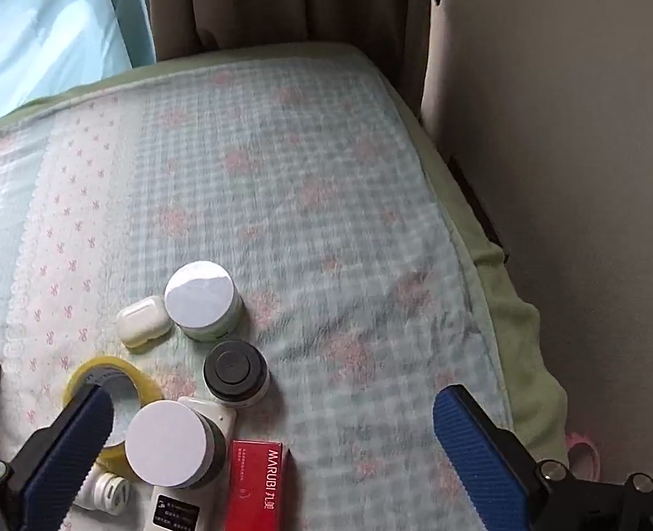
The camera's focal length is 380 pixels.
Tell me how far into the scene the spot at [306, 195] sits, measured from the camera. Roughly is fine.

43 cm

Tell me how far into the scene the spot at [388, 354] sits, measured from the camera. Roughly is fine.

34 cm

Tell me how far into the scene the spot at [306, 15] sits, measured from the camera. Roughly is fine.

61 cm

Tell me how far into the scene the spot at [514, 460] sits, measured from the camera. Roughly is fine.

8 cm

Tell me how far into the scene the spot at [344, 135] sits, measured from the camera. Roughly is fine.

48 cm

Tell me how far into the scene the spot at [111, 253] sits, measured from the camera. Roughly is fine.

39 cm

